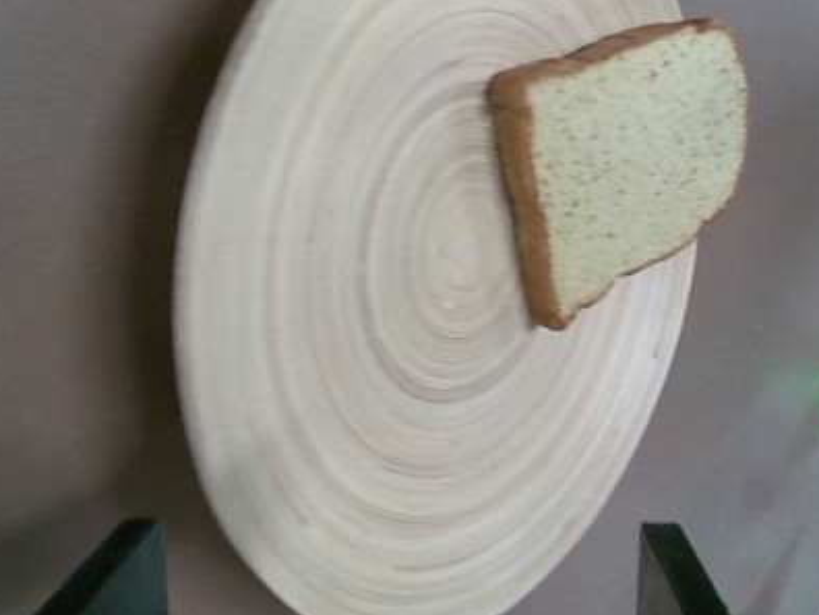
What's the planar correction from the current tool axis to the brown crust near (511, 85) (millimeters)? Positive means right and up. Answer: (+32, +107)
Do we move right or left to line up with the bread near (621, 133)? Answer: right
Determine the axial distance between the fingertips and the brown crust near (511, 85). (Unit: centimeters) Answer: 15.7
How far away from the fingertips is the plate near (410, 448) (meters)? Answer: 0.144
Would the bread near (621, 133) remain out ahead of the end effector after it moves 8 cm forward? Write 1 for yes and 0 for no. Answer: 1
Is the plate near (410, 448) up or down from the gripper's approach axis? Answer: down
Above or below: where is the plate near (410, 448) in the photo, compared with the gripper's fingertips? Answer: above
